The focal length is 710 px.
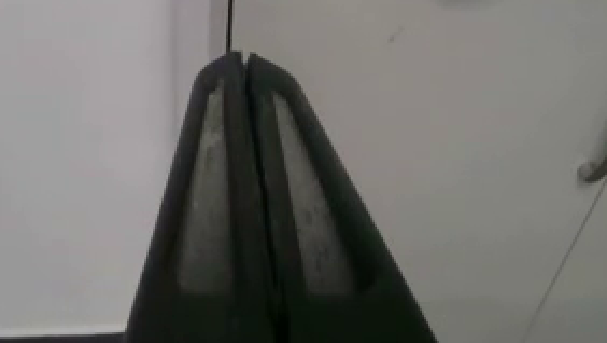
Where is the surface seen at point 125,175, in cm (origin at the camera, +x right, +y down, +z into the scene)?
(-17.7, 0.5, 67.4)

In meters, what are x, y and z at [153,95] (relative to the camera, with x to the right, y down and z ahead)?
(-0.137, -0.068, 0.619)

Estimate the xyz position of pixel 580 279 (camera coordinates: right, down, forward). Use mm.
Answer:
(176, 69, 498)

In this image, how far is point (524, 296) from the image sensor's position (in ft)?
1.65

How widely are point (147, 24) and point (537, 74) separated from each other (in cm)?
33.0

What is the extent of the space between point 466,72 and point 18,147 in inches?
17.46

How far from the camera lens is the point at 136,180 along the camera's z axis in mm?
682

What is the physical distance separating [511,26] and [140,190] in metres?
0.45

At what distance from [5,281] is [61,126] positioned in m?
0.23

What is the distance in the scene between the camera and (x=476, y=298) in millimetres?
493

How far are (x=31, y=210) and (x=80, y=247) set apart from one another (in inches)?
2.94

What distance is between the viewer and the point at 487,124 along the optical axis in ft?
1.23

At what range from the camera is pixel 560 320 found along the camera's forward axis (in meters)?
0.53

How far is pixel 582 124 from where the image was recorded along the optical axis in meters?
0.39

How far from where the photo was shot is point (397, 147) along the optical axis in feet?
1.22

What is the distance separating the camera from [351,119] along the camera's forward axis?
350 mm

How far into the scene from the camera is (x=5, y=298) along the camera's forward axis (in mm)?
761
